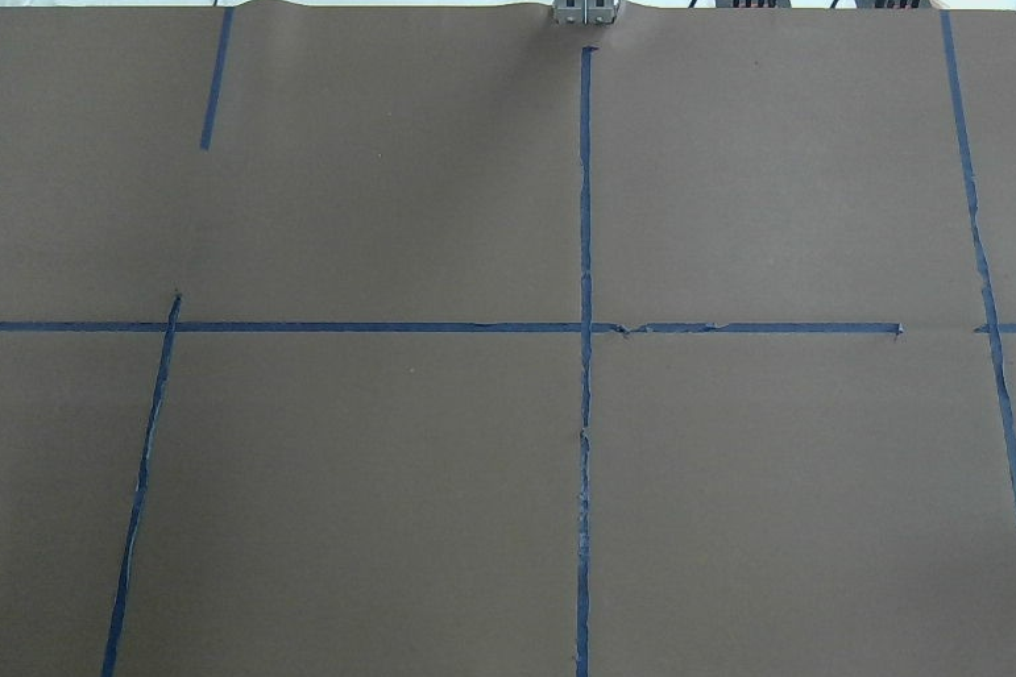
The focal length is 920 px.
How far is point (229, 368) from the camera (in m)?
0.88
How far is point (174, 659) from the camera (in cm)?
78.6
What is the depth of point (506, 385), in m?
0.88
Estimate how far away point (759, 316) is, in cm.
90.1
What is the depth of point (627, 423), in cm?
86.0
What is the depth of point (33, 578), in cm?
80.3
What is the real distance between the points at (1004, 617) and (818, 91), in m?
0.58
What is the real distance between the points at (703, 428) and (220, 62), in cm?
66.6
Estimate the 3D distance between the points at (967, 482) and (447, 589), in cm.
48.2
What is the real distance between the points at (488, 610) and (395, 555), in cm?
9.9
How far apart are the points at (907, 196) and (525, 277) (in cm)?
40.3
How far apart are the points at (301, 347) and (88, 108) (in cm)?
38.3
